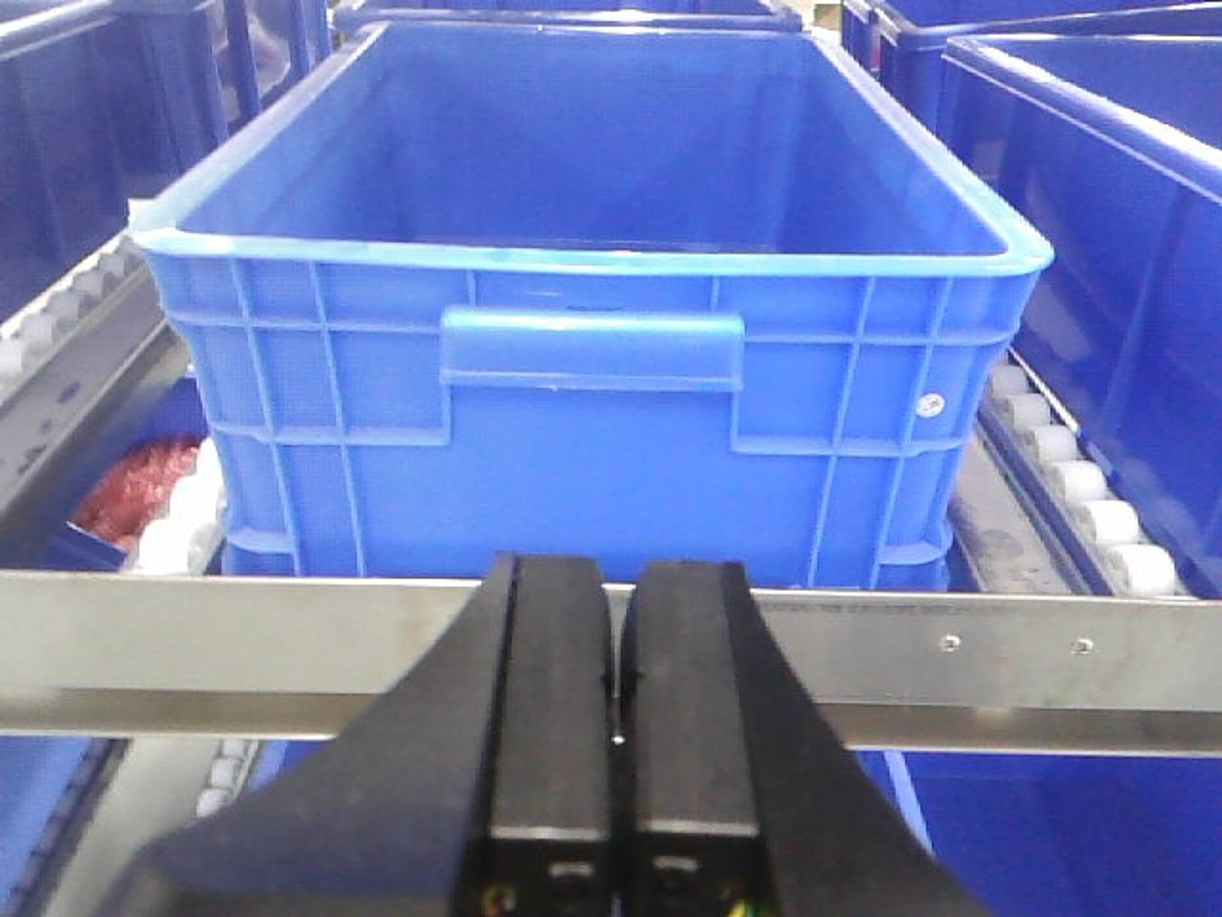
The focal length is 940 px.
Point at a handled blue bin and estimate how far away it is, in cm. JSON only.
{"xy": [590, 325], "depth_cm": 31.9}
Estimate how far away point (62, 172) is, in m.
0.641
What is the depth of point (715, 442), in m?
0.359
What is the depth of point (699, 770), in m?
0.082
